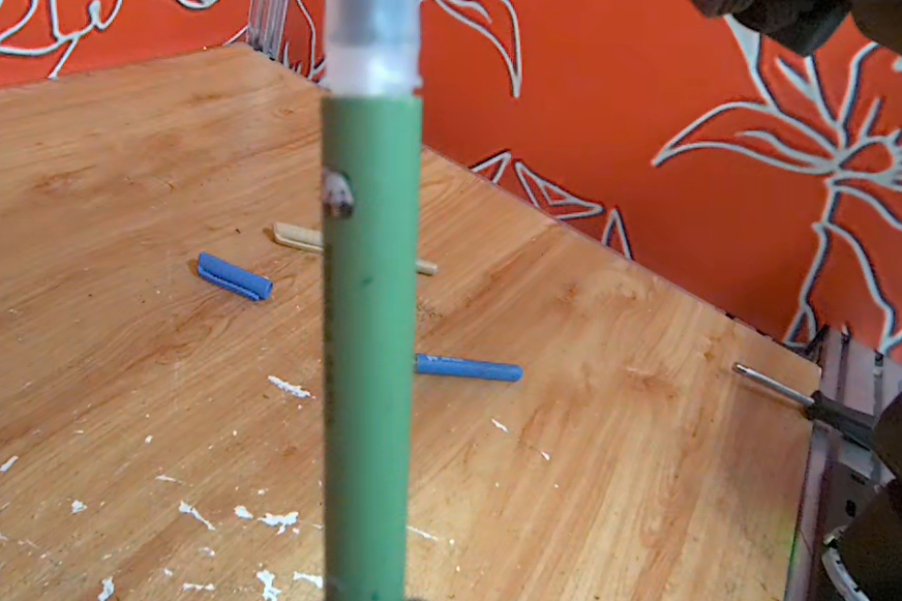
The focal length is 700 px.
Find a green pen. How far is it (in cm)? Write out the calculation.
Pixel: (372, 114)
Opposite edges: (322, 195), (418, 195)
Size in the image = 418 − 322 = 96 px
True size ≈ 1.2 cm
Distance from the camera = focal length × true size / size in the image = 700 × 1.2 / 96 = 8.8 cm
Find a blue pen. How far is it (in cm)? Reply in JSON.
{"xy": [455, 367], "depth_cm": 48.1}
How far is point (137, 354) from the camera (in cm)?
43.0
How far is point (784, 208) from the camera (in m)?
0.669
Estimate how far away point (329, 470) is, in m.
0.089
